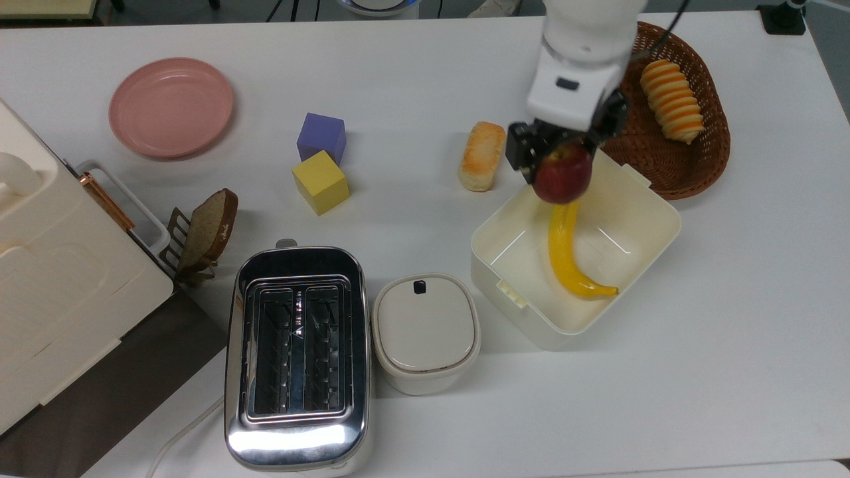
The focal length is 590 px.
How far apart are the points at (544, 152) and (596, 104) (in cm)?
13.6
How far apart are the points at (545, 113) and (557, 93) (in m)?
0.02
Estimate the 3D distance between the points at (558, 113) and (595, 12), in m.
0.09
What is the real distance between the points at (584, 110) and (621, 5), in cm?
9.5
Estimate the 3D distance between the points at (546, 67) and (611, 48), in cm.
6.1
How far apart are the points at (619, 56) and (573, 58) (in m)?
0.04
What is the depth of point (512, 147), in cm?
69.4
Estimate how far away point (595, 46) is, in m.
0.54
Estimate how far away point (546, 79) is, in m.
0.56
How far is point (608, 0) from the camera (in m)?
0.49
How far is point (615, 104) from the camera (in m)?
0.68
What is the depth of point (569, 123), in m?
0.56
